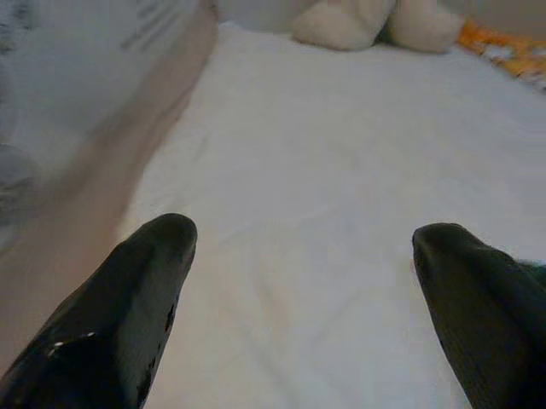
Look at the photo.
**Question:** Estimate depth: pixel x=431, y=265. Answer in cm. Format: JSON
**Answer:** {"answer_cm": 9.2}

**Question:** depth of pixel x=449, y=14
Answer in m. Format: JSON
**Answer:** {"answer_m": 0.974}

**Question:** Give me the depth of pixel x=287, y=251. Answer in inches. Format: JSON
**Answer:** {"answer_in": 13.2}

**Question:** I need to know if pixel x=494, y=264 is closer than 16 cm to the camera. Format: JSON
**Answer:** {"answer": true}

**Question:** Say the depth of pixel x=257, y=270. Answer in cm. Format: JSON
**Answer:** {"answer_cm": 31.4}

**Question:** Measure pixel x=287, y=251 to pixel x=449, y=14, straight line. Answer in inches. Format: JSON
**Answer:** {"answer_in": 38.7}

